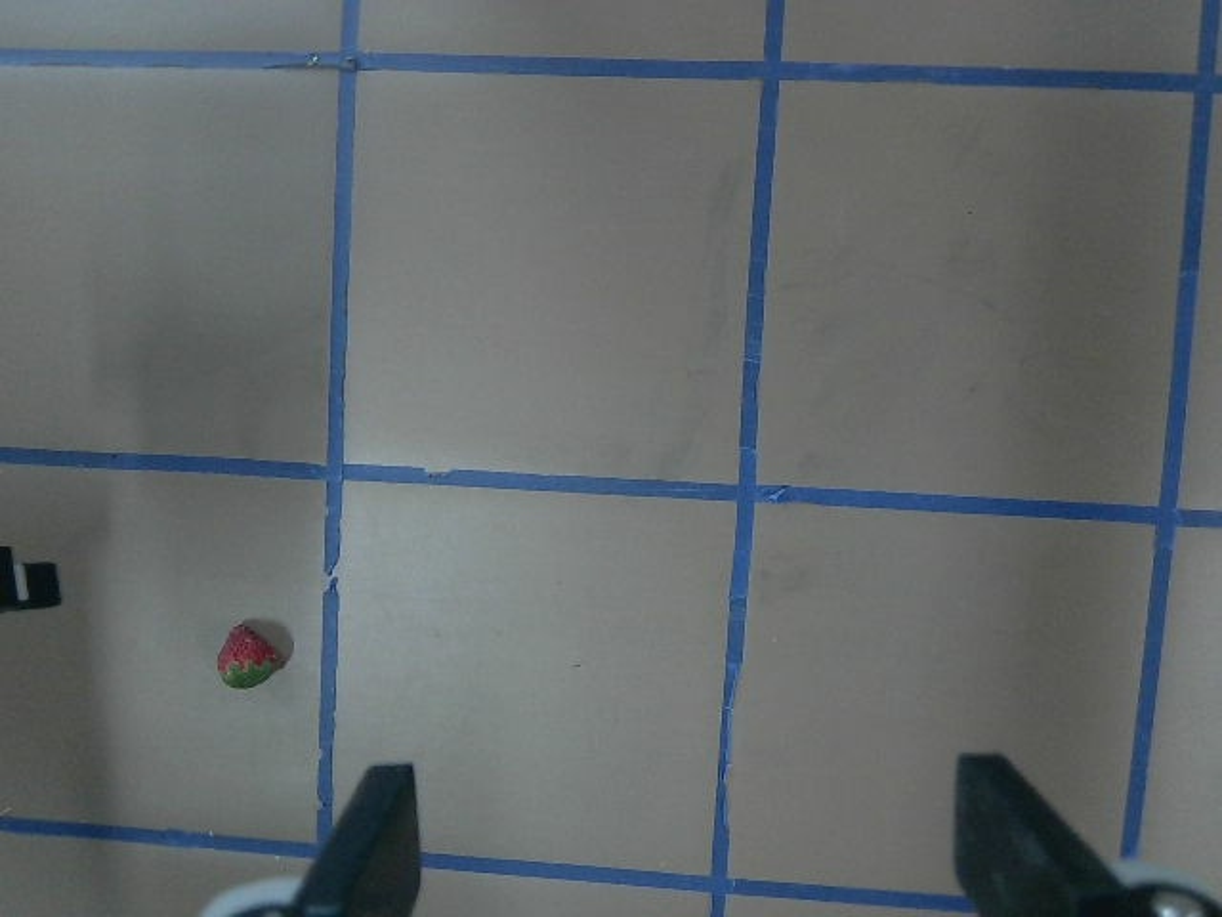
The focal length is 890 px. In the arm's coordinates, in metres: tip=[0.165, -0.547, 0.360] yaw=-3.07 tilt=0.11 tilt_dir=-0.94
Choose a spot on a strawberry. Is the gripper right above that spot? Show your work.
Strawberry: at (249, 660)
Going straight down, the gripper lands at: (677, 551)
Gap right in the image: about -0.252 m
Gap up in the image: about -0.058 m
Image right, in the arm's axes = (cos(yaw), sin(yaw)) = (cos(-3.07), sin(-3.07)) = (-0.997, -0.072)
Image up, in the arm's axes = (-sin(yaw), cos(yaw)) = (0.072, -0.997)
Move = gap right * image right + gap up * image up = -0.252 * (-0.997, -0.072) + (-0.058) * (0.072, -0.997) = (0.247, 0.076) m
Target = tip + move = (0.165, -0.547) + (0.247, 0.076) = (0.412, -0.471) m
Distance to move = sqrt(0.247^2 + 0.076^2) = 0.258 m
Lined up (within 0.02 m)? 0.258 >= 0.02, so no
